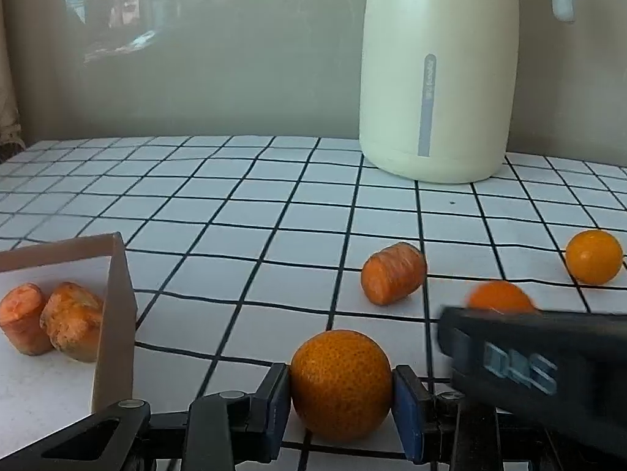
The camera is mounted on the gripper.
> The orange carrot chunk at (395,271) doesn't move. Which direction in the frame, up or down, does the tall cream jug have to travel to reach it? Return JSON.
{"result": "down"}
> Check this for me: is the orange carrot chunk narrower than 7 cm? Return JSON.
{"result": true}
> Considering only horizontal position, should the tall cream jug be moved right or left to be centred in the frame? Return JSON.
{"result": "left"}
